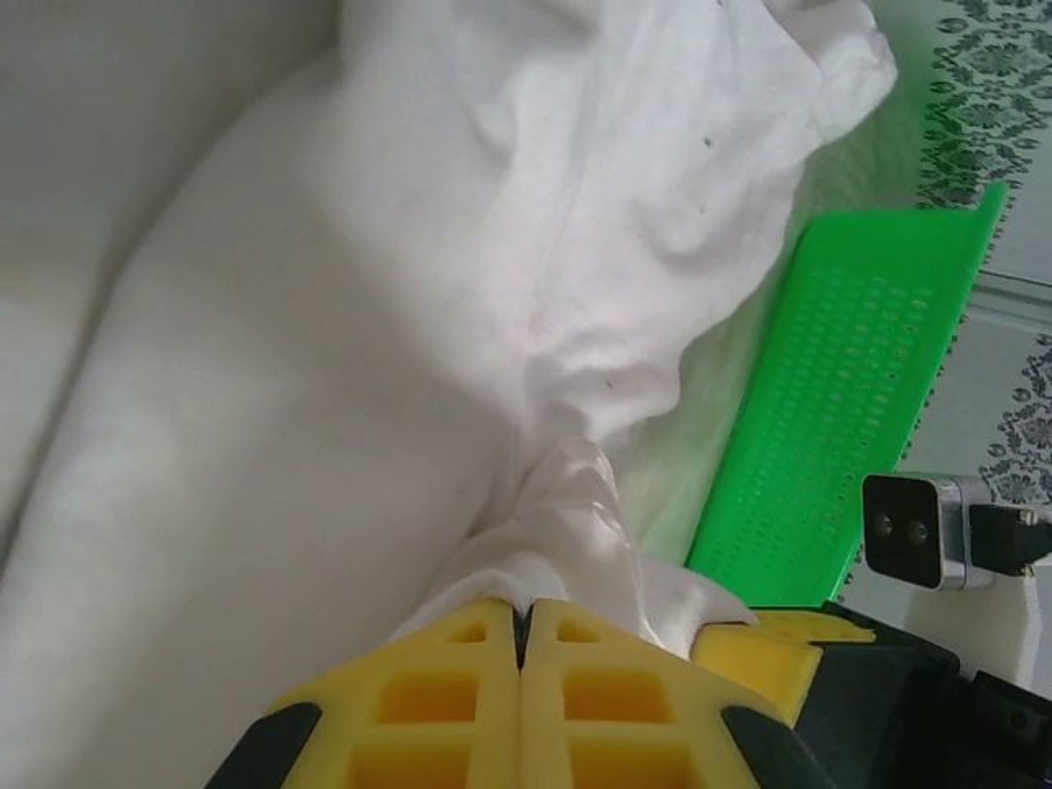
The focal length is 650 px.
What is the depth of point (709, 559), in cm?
46.6
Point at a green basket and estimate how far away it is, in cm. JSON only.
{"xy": [872, 303], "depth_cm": 37.6}
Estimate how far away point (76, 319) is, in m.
0.097
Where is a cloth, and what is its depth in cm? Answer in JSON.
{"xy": [447, 262], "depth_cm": 13.8}
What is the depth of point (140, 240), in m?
0.099
